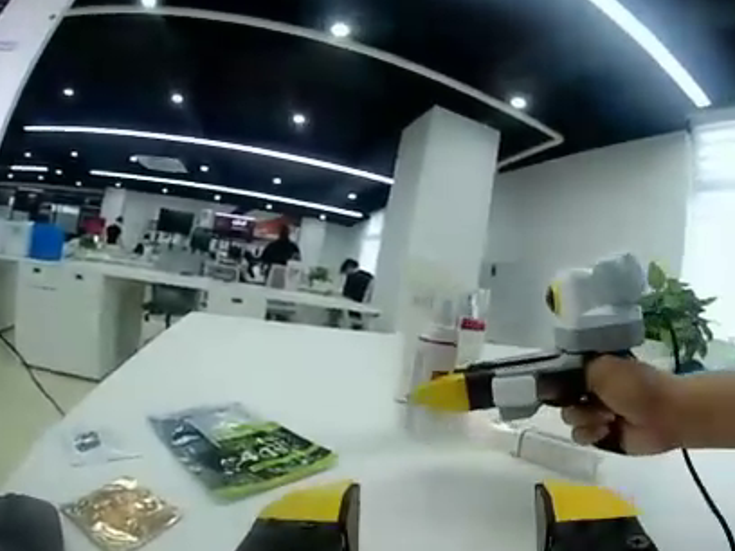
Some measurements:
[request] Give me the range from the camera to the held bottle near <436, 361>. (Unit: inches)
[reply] About 14.3in.
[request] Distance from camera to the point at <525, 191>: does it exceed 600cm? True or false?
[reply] False.
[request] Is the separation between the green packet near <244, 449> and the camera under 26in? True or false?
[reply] True.
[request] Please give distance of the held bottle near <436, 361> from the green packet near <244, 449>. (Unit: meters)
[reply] About 0.201m.
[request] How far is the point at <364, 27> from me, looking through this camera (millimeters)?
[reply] About 2362mm.
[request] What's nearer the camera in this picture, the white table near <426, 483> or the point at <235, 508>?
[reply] The point at <235, 508>.
